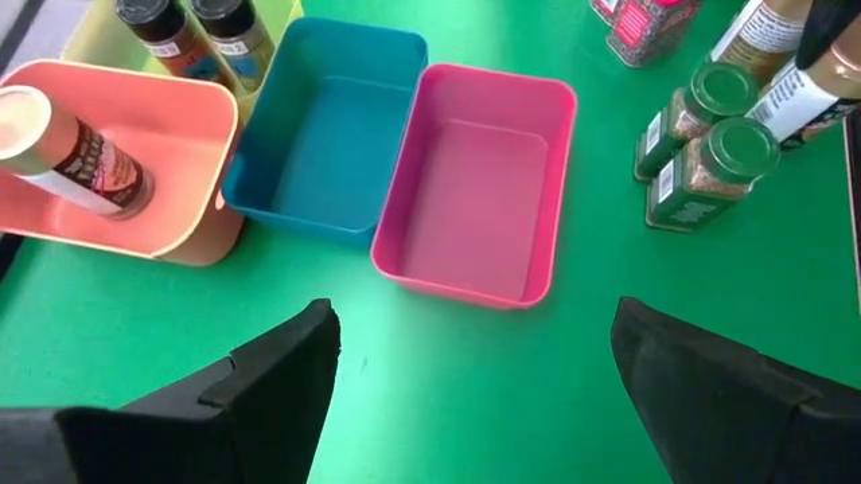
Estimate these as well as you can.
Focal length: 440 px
1. I need the length of the dark-lidded jar located at (704, 182). Give it in mm. No need to be exact.
About 106 mm.
2. How wide is the dark-lidded jar located at (704, 182), so I know how far to open the claw, in mm? No need to be exact.
About 51 mm.
3. What distance separates the tan lid located at (24, 105) from the camera, in mm? No need to be exact.
About 305 mm.
